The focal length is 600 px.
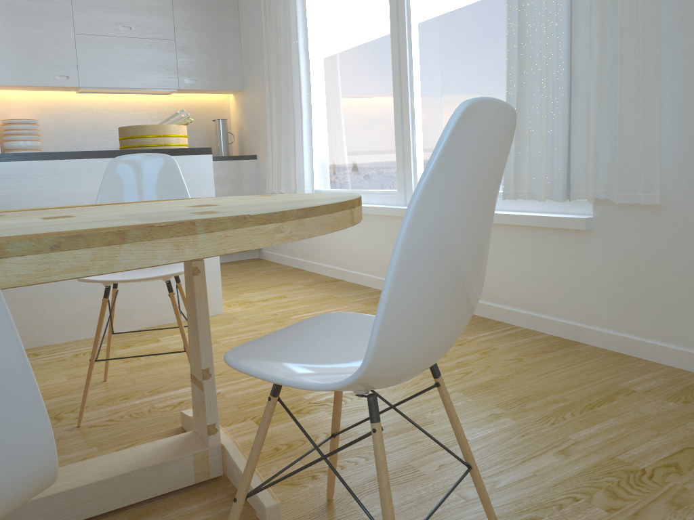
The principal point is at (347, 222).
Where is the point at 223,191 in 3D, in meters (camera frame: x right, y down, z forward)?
(-1.08, -0.27, 5.27)

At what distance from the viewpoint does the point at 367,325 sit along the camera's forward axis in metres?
1.29

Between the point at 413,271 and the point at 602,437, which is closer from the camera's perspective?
the point at 413,271

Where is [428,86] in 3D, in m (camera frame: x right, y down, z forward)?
(0.47, -0.78, 3.44)

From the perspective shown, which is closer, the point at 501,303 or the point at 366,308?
the point at 501,303

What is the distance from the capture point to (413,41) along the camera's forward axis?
3.51 metres

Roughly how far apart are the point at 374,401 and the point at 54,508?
2.93 feet

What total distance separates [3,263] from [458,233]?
0.66 meters

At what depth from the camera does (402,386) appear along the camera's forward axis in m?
2.17

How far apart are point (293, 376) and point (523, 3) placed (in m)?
2.15

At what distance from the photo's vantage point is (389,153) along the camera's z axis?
382 centimetres

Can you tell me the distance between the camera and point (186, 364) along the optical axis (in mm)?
2556

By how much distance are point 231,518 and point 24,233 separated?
24.8 inches

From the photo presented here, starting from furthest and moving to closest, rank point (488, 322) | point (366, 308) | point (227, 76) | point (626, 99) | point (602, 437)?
point (227, 76) > point (366, 308) > point (488, 322) > point (626, 99) > point (602, 437)

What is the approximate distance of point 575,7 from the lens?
7.72 feet

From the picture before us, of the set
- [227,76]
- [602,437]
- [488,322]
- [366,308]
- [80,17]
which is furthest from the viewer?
[227,76]

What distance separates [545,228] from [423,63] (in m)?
1.30

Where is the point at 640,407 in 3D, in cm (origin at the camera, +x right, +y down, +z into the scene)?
(93, 59, 190)

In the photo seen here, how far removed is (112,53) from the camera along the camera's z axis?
16.2ft

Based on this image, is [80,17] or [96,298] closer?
[96,298]

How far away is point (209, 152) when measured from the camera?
3.35m

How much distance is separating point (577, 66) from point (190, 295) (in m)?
1.74

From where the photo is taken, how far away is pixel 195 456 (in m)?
1.54
